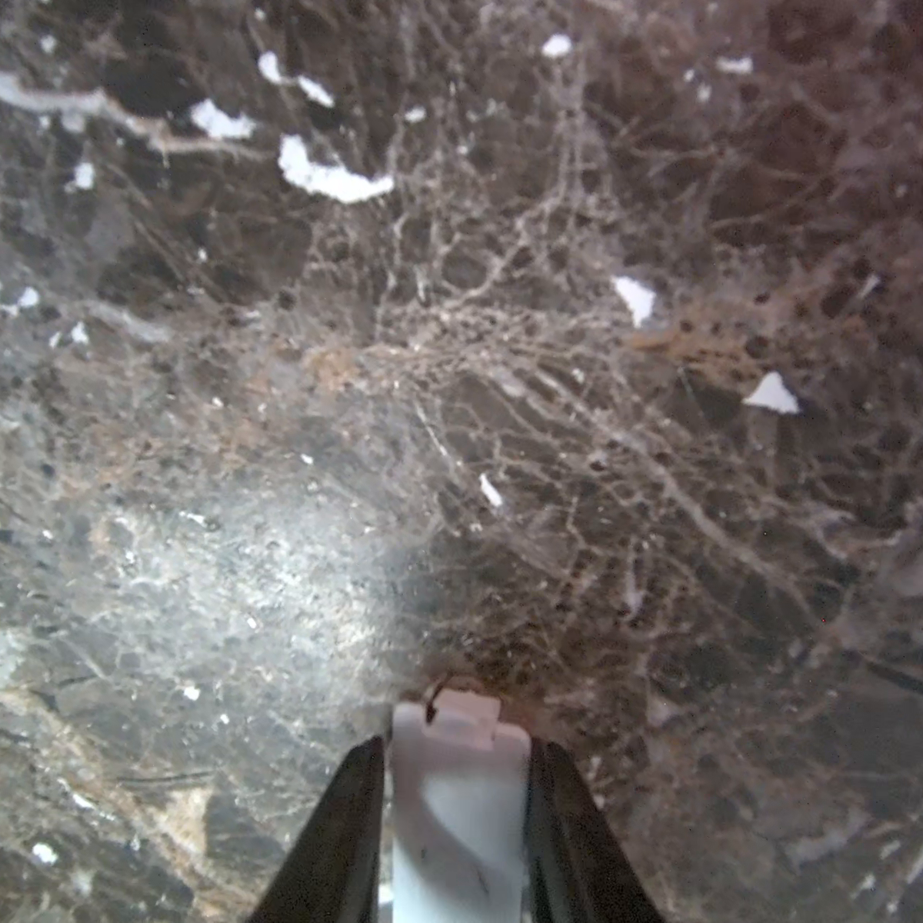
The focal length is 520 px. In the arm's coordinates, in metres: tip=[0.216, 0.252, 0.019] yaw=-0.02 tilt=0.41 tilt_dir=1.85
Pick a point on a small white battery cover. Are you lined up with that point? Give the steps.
Small white battery cover: at (458, 806)
Going straight down, the gripper lands at: (445, 774)
Error right in the picture ~ 0.002 m
Error up in the picture ~ -0.002 m
Picture right, in the arm's axes = (cos(yaw), sin(yaw)) = (cos(-0.02), sin(-0.02)) = (1.000, -0.020)
Picture up, in the arm's axes = (-sin(yaw), cos(yaw)) = (0.020, 1.000)
Move = error right * picture right + error up * picture up = 0.002 * (1.000, -0.020) + (-0.002) * (0.020, 1.000) = (0.002, -0.002) m
Goal = tip + move = (0.216, 0.252) + (0.002, -0.002) = (0.218, 0.250) m
Distance to move = sqrt(0.002**2 + (-0.002)**2) = 0.003 m
Lined up (within 0.02 m)? 0.003 < 0.02, so yes
